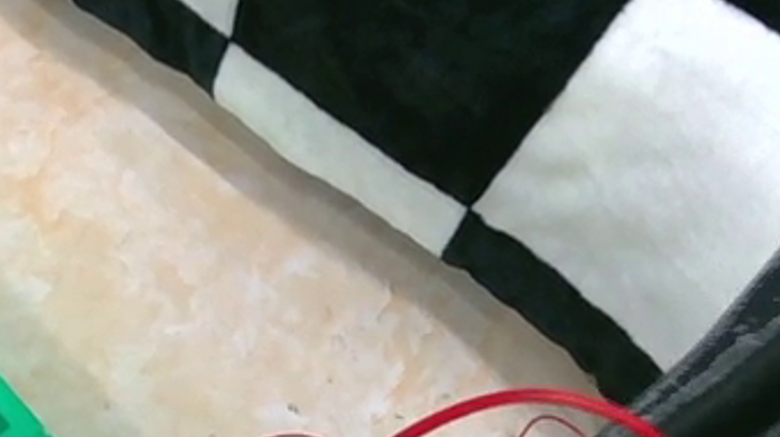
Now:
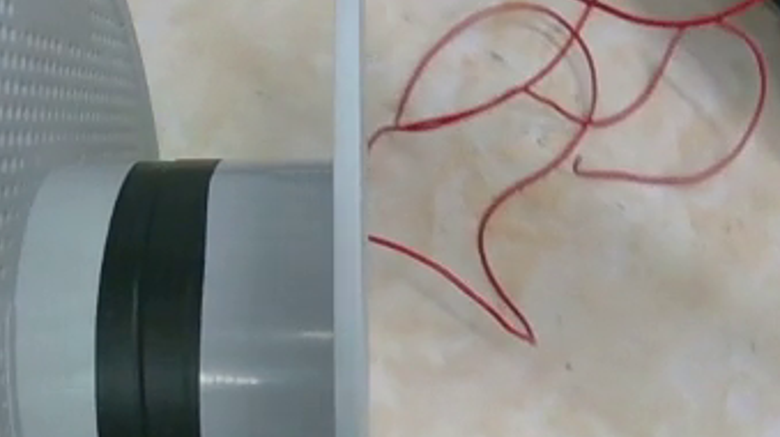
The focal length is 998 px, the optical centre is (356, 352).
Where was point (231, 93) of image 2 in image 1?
[189, 435]
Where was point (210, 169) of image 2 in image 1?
out of view
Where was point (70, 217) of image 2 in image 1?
out of view
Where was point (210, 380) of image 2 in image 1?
out of view
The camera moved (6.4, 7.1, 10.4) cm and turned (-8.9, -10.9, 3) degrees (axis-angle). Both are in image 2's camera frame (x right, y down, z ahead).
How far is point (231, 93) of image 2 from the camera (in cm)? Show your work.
Same point in image 1: (189, 435)
Lens distortion: small
With the camera's turn undone = (189, 435) rotated by (8.9, 10.9, -3) degrees = (381, 283)
Parallax in y = 283 - 93 = 190 px
Pixels from centre = 283 - 352 = -69 px
Depth = (focal length × move down - pixels from centre × move ahead) / parallax = (998 × 7.1 - (-69) × 10.4) / 190 = (7085.8 - (-717.6)) / 190 = 7803.4 / 190 = 41.1 cm
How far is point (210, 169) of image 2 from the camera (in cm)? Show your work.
Same point in image 1: out of view, so can't triangulate
Estimated depth ≈ 19.2 cm
